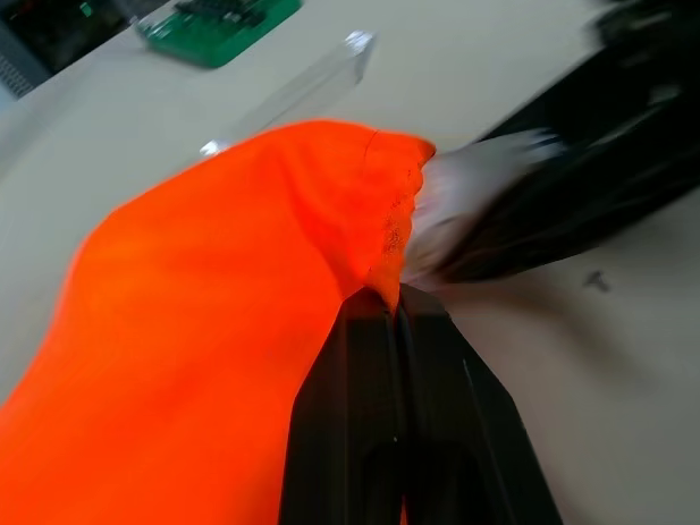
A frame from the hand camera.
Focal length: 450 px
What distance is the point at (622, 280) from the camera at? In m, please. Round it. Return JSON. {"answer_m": 0.13}
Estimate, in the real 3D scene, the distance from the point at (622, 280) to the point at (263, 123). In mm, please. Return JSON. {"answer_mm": 214}
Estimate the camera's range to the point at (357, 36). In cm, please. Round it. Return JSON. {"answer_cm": 31}
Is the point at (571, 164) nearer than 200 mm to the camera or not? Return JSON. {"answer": true}
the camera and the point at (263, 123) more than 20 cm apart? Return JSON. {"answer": true}
